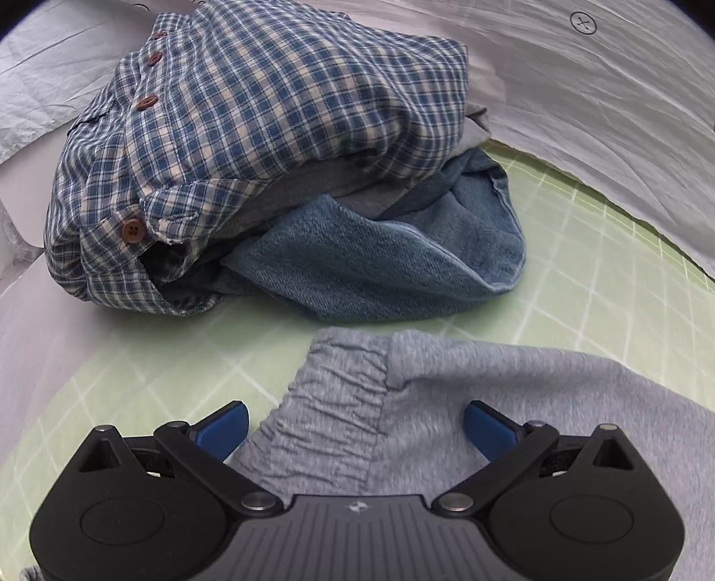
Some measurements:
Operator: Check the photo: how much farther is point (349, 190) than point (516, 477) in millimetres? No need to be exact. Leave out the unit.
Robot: 118
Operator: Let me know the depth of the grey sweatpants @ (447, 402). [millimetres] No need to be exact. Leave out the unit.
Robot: 138
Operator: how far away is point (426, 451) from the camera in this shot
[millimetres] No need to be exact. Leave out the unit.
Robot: 132
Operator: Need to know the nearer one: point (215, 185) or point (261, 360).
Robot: point (215, 185)
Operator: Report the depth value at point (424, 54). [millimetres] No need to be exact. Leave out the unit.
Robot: 146
